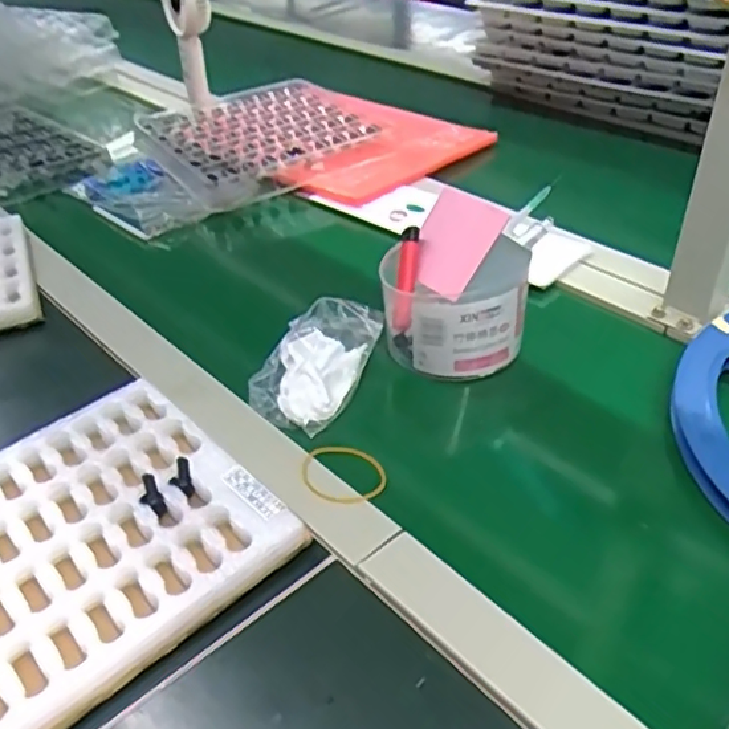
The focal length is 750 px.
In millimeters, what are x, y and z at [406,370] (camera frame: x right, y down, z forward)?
(34, 5, 611)

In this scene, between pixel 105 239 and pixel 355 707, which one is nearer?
pixel 355 707

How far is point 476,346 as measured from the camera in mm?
562

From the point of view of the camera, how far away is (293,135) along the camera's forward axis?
86.7cm

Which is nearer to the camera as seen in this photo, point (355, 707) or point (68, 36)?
point (355, 707)

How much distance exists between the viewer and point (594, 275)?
2.270 ft

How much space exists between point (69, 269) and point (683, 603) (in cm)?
73.9

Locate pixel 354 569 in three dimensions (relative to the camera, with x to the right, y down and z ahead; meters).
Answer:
(-0.006, 0.119, 0.437)

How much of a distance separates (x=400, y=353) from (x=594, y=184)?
1.953 feet

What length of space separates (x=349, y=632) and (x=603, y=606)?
0.551m

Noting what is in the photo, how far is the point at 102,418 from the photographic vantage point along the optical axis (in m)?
0.513

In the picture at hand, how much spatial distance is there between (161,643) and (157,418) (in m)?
0.165

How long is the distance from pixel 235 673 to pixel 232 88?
818mm

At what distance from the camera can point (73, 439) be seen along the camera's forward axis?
500mm

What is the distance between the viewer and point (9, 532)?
44.1 centimetres

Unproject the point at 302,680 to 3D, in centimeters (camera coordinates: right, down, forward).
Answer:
(-3.2, 16.2, 38.5)

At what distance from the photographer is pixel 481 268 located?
54.4 cm

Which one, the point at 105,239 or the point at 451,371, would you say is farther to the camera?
the point at 105,239

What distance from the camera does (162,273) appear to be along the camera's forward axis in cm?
112.1

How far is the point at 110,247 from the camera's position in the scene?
3.309ft

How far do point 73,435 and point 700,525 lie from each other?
0.645m

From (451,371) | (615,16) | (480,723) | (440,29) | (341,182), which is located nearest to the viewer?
(480,723)

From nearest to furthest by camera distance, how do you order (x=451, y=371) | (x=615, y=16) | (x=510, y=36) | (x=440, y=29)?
(x=451, y=371) → (x=615, y=16) → (x=510, y=36) → (x=440, y=29)
